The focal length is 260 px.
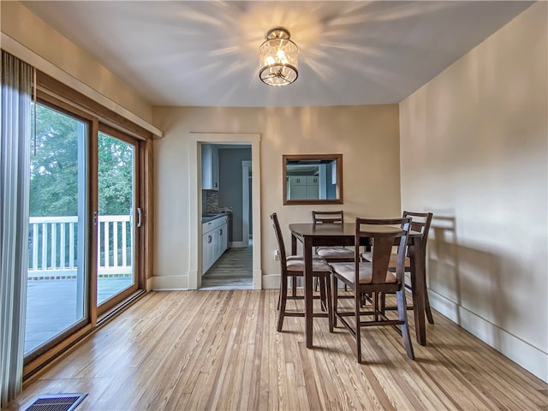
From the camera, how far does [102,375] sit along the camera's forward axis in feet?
5.51

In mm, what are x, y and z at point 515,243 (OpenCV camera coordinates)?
(1687, 266, 1802)

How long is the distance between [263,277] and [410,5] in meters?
2.99

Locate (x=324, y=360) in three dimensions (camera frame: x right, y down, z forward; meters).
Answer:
(0.36, 1.09, 1.82)

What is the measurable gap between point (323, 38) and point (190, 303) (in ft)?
9.38

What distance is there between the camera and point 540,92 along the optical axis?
1.63 meters

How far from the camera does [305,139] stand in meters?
3.41

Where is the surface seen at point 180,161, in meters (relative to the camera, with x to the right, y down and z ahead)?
(-1.23, -0.58, 3.38)

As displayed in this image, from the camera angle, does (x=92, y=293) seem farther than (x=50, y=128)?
Yes

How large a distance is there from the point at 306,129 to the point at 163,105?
1882mm

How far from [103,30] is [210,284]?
9.56 feet

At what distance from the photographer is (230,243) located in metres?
6.40

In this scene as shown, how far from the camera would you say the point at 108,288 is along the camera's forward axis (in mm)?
2730

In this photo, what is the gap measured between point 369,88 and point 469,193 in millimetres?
1508

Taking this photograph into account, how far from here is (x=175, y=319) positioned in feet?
8.17

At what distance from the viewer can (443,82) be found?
8.23 feet

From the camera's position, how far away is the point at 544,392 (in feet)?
4.91

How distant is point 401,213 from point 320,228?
1.58 m

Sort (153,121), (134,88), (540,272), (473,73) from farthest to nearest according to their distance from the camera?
1. (153,121)
2. (134,88)
3. (473,73)
4. (540,272)

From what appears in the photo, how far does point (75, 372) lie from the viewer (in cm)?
172

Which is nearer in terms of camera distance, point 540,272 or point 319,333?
point 540,272

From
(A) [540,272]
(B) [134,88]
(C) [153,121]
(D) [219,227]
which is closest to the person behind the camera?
(A) [540,272]

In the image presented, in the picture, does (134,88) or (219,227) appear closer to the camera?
(134,88)
